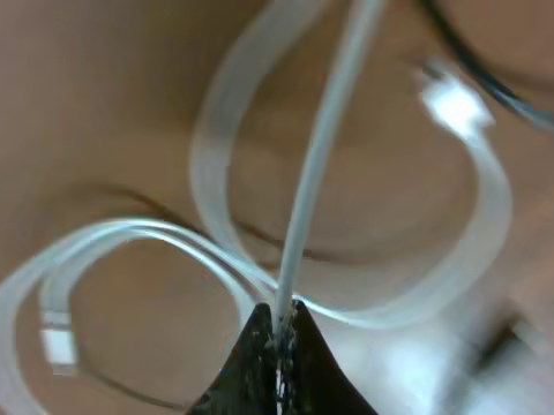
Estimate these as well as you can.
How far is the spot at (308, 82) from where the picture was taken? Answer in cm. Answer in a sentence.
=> From the lens, the spot at (308, 82) is about 14.6 cm away.
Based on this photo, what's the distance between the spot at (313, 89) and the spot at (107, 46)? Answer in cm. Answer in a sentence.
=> The spot at (313, 89) and the spot at (107, 46) are 8.7 cm apart.
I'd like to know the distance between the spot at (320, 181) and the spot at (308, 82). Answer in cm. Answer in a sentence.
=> A string stretched from the spot at (320, 181) to the spot at (308, 82) would measure 3.9 cm.
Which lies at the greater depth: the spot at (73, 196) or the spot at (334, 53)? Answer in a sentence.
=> Ranking the spot at (73, 196) and the spot at (334, 53) by depth, the farther comes out as the spot at (73, 196).
